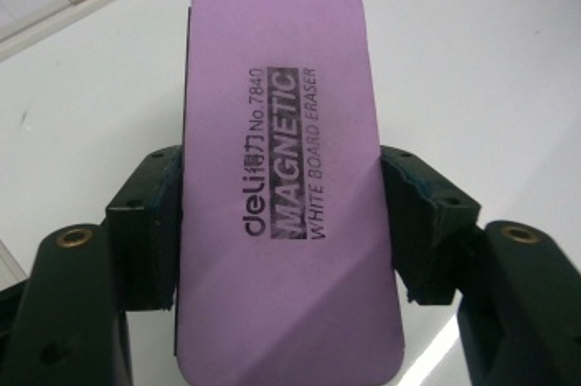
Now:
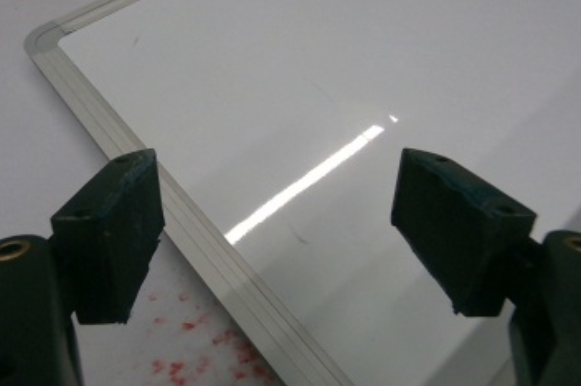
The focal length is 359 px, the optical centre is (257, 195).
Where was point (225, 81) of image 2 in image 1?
hidden
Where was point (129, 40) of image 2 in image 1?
[14, 113]
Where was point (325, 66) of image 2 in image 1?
hidden
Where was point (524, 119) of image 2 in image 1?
hidden
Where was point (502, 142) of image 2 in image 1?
hidden
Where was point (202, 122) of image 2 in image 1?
hidden
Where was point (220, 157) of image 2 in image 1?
hidden
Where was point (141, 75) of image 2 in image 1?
[30, 171]
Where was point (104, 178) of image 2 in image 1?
on the gripper
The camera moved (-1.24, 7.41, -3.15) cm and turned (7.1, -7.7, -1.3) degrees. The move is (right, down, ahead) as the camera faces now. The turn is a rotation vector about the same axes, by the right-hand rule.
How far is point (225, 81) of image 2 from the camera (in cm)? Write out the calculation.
Match in image 1: hidden, so can't triangulate
Estimated depth ≈ 19.0 cm
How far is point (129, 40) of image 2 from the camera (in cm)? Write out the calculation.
Match in image 1: (14, 113)
Lens distortion: small
Without the rotation = (14, 113) rotated by (-7.1, 7.7, 1.3) degrees = (84, 159)
Disparity in y = 159 − 40 = 119 px
Pixels from centre = 159 − 195 = -36 px
Depth = (focal length × move down − pixels from centre × move ahead) / disparity = (359 × 7.41 − (-36) × (-3.15)) / 119 = (2660.19 − 113.4) / 119 = 2546.79 / 119 = 21.4 cm
